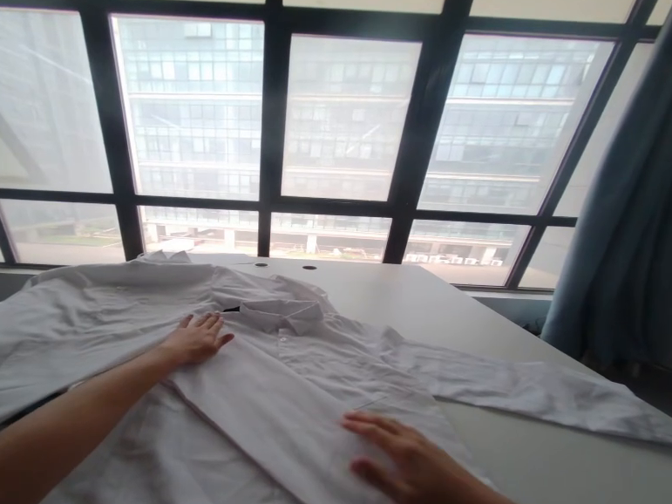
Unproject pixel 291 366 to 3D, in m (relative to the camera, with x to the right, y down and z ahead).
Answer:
(-0.077, 0.262, 0.460)

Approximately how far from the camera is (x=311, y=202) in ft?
5.169

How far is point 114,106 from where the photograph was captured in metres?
1.298

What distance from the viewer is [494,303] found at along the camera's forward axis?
2043 millimetres

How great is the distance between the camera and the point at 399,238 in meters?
1.809

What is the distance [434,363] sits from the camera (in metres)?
0.536

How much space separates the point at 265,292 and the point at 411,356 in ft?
1.215

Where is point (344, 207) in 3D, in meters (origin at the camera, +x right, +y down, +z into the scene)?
(0.039, -0.338, 1.656)

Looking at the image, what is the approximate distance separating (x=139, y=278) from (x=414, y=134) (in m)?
1.584

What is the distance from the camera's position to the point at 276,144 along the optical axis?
57.82 inches

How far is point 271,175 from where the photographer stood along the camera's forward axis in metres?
1.503

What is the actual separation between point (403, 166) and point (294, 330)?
141.0 cm

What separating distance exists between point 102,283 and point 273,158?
46.48 inches

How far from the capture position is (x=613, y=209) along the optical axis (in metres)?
1.707

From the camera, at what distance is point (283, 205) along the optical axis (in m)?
1.529

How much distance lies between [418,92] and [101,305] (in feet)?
6.100

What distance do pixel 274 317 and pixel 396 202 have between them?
1.331 meters

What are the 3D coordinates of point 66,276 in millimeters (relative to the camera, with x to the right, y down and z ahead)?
(-689, 81, 614)
